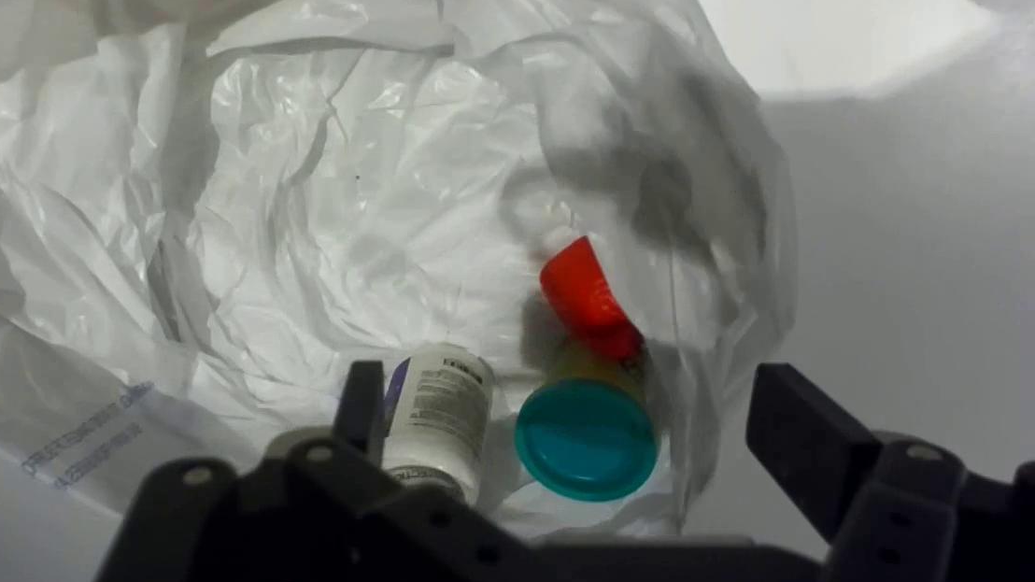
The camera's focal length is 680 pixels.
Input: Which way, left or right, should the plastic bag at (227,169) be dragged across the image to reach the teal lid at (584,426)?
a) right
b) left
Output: a
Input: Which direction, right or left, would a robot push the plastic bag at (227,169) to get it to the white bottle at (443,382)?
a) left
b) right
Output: b
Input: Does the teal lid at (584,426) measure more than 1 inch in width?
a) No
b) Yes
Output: b
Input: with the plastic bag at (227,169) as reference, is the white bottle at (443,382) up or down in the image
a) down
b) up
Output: a
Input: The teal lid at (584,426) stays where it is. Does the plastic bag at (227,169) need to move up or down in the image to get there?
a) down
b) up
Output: a
